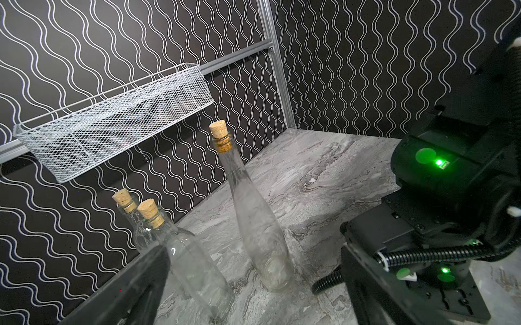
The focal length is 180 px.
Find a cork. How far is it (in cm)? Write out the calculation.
Pixel: (122, 198)
Opposite edges: (118, 191), (131, 211)
Size in pixels = √((131 - 118)² + (211 - 191)²) = 24 px
Actual size ≈ 3.8 cm
Distance = focal length · actual size / size in pixels = 180 · 3.8 / 24 = 28.5 cm
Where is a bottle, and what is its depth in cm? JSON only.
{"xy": [259, 227], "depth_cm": 29.5}
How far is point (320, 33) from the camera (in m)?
0.68
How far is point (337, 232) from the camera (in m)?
0.43
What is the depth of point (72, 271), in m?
0.49
